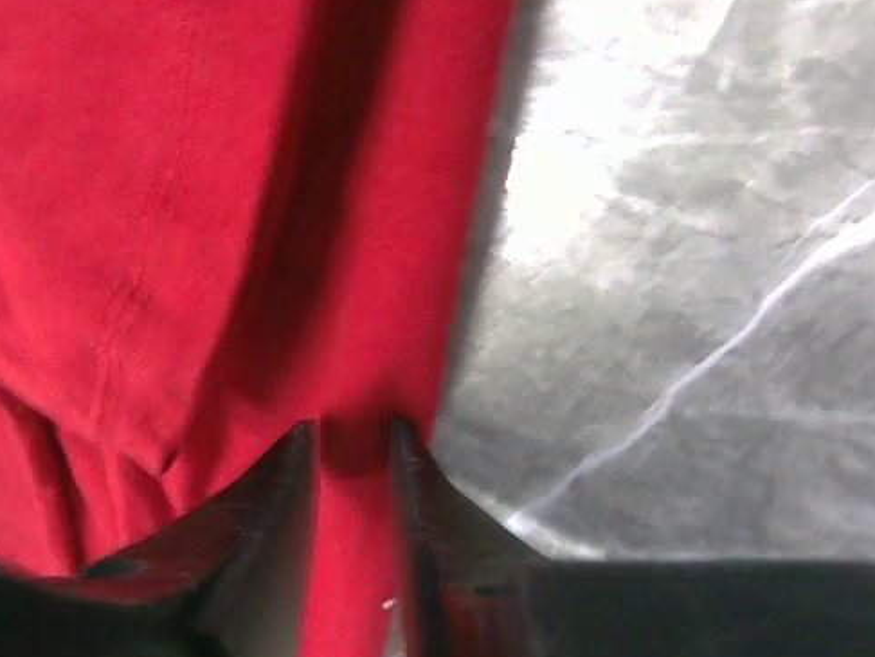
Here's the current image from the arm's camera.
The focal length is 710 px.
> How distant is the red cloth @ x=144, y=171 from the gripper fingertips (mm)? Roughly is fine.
67 mm.
